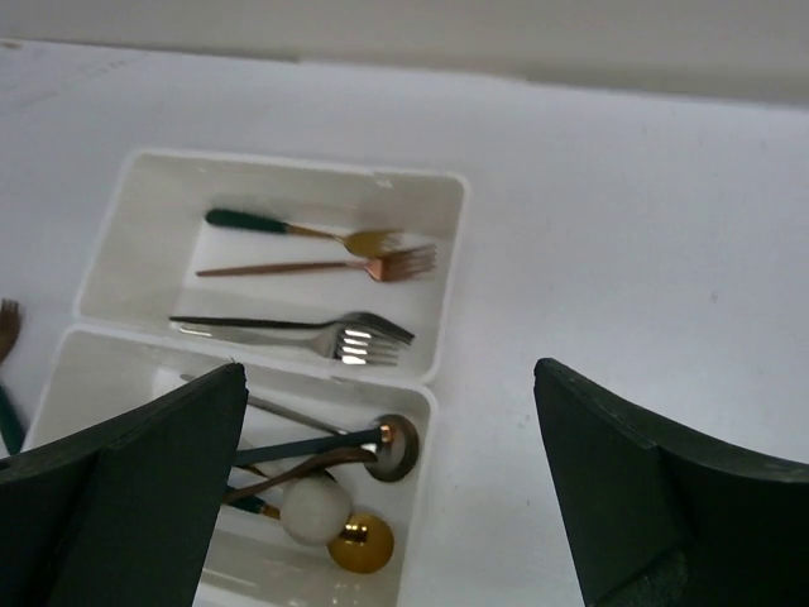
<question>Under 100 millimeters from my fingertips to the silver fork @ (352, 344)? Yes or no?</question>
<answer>no</answer>
